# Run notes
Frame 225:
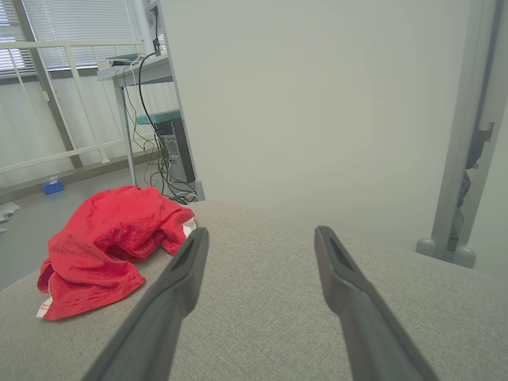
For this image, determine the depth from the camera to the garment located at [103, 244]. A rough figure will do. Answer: Depth: 34 centimeters.
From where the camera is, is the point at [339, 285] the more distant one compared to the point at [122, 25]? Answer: nope
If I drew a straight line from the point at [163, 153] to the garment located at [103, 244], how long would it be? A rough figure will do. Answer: Somewhere around 150 centimeters.
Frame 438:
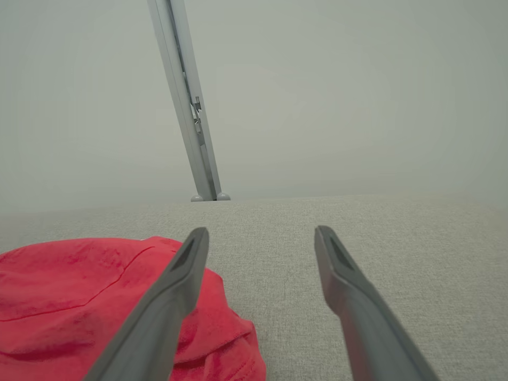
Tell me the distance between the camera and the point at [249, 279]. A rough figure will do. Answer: 26 centimeters, roughly.
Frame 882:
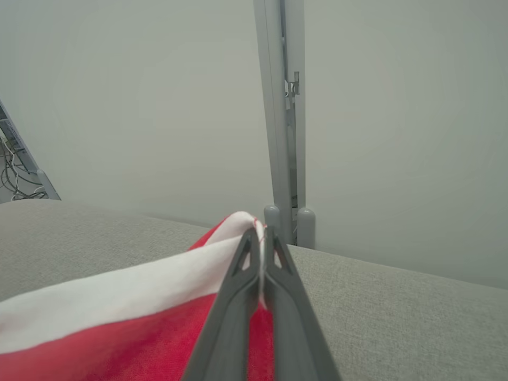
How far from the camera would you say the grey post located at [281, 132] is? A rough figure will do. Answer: The grey post located at [281, 132] sits about 50 centimeters away.
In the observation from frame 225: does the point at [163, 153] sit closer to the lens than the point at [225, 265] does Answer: nope
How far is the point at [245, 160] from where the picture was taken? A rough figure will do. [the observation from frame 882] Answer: It's roughly 56 centimeters from the lens.
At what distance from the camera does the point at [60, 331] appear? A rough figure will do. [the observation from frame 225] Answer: That's 29 centimeters.
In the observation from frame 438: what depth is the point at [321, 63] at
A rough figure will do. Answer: Maybe 58 centimeters.
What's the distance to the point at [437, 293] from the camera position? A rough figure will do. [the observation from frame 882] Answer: Close to 21 centimeters.
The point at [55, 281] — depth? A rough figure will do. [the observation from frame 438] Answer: It's 24 centimeters away.
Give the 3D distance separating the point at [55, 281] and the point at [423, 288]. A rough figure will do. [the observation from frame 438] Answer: Straight line: 34 centimeters.
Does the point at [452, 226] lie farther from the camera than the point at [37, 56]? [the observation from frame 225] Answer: nope
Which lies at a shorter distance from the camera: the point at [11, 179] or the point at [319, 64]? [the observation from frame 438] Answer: Closer: the point at [319, 64]
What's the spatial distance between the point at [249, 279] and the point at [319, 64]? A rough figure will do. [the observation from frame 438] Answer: roughly 50 centimeters
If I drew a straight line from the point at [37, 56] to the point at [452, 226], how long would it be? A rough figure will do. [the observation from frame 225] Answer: Estimated: 252 centimeters.
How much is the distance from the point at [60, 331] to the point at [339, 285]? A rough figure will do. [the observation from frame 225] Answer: Roughly 36 centimeters.
